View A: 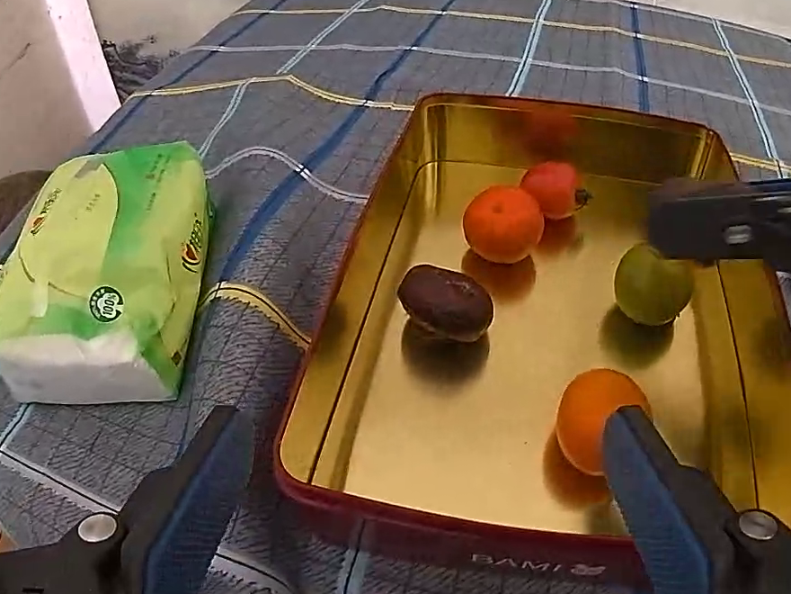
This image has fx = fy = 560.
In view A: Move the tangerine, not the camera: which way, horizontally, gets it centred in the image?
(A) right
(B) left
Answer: (B) left
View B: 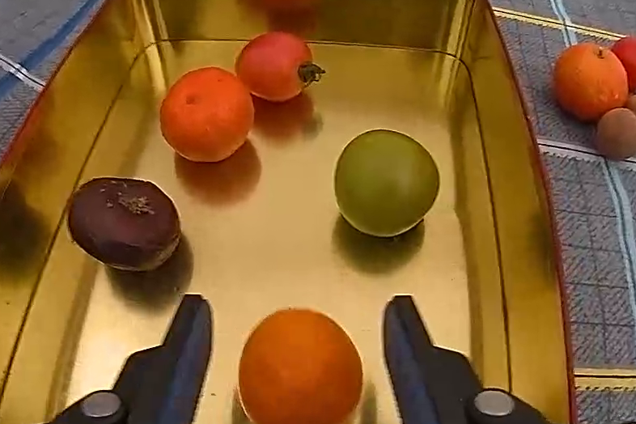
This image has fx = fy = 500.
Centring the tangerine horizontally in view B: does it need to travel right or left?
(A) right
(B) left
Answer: (A) right
